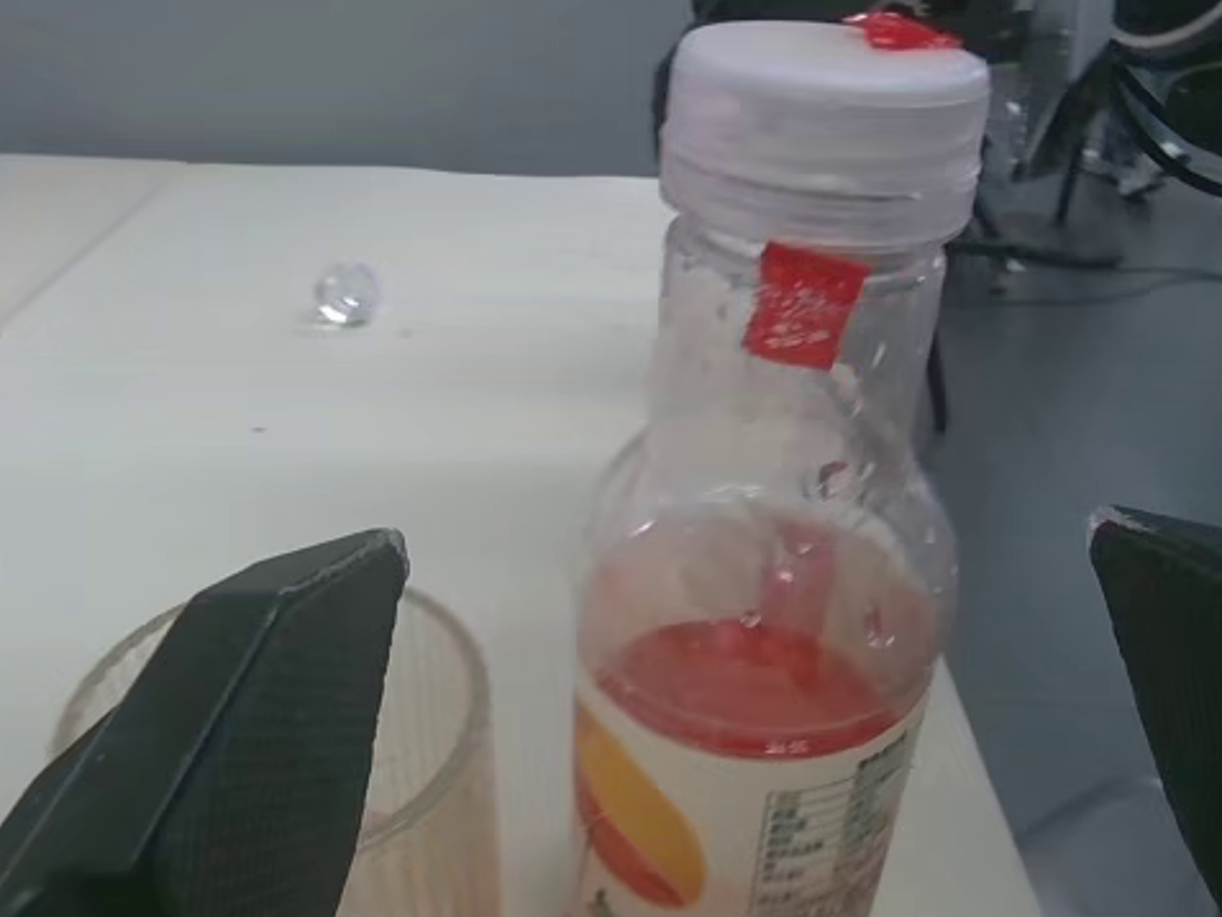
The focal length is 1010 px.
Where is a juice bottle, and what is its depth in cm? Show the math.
Pixel: (769, 582)
Endpoints: (589, 541), (955, 566)
Apparent span = √((955 - 589)² + (566 - 541)²) = 367 px
Actual span ≈ 5.9 cm
Depth = focal length · actual span / apparent span = 1010 · 5.9 / 367 = 16.2 cm
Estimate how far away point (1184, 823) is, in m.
0.084
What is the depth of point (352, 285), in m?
0.496
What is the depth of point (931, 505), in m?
0.165
